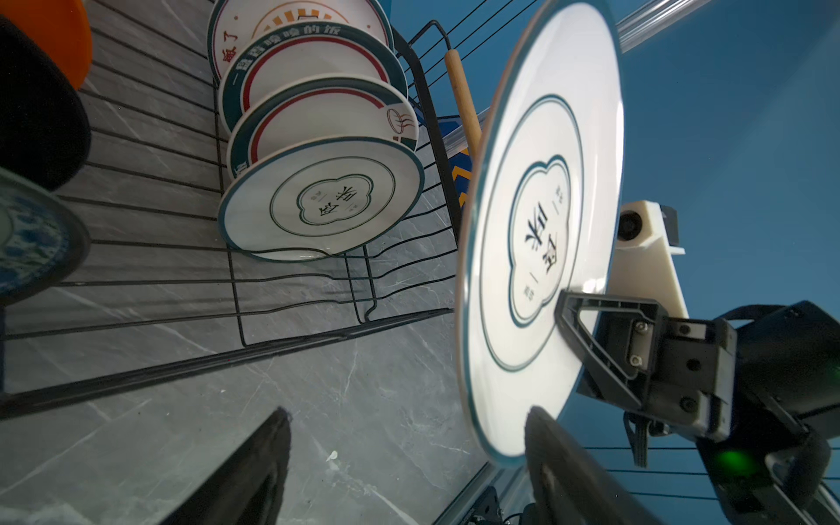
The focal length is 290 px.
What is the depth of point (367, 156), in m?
0.24
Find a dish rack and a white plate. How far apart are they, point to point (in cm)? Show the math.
Dish rack: pixel (162, 285), depth ≈ 22.7 cm
White plate: pixel (330, 104), depth ≈ 24.5 cm
Gap across the image ≈ 18.7 cm
Depth gap = 24.5 - 22.7 = 1.8 cm
Straight-line distance = √(gap across the image² + depth gap²) = √(18.7² + 1.8²) = 18.8 cm
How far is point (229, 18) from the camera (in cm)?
24.5
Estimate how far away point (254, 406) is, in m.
0.25
